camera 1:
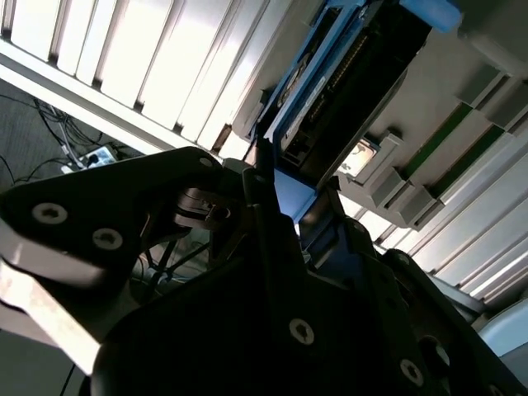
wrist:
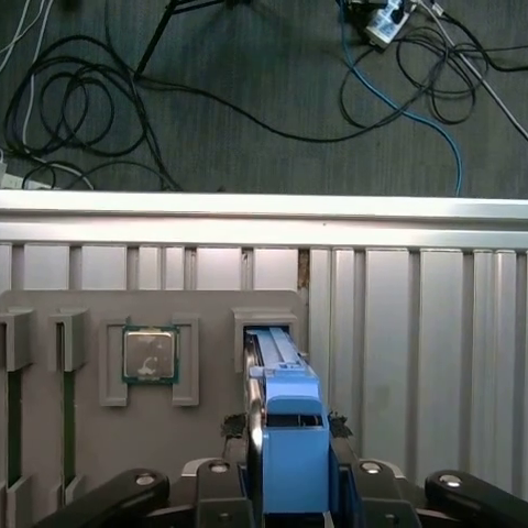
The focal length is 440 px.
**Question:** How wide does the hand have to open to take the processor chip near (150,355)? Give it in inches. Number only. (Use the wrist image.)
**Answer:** 1.4

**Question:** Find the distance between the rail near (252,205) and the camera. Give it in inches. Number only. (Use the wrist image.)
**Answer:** 11.9

